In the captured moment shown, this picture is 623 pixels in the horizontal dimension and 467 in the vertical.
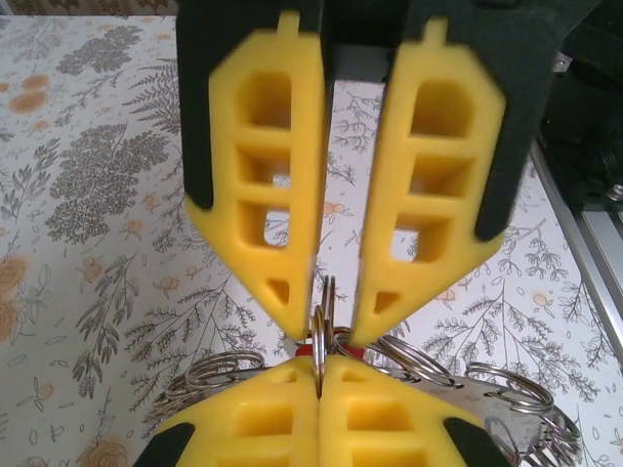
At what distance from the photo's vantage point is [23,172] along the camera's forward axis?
14.71 inches

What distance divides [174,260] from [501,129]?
0.28m

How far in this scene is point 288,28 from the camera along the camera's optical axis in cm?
6.9

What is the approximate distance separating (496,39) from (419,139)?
0.066ft

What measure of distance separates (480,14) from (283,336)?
0.23 meters

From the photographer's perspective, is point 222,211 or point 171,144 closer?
point 222,211

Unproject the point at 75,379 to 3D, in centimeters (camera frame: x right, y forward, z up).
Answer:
(-15.2, 25.5, -9.4)

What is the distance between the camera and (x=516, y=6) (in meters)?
0.07

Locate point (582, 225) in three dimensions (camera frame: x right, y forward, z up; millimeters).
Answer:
(222, 324, 6)

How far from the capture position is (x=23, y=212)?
34.3 cm

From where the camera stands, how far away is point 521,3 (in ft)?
0.21

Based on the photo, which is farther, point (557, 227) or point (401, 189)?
point (557, 227)

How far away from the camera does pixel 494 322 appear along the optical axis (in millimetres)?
274

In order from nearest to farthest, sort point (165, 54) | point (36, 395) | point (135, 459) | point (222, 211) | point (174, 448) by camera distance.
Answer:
point (174, 448) < point (222, 211) < point (135, 459) < point (36, 395) < point (165, 54)

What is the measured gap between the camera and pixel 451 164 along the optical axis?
0.246 ft

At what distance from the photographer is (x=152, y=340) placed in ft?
0.89

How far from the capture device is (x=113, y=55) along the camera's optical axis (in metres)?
0.50

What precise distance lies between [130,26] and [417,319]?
0.55 meters

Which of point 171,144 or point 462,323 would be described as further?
point 171,144

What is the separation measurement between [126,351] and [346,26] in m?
0.25

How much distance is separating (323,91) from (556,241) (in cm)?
30.8

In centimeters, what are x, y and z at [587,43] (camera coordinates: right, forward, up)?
(21.4, 30.5, 14.7)

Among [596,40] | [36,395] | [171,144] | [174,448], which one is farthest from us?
[171,144]
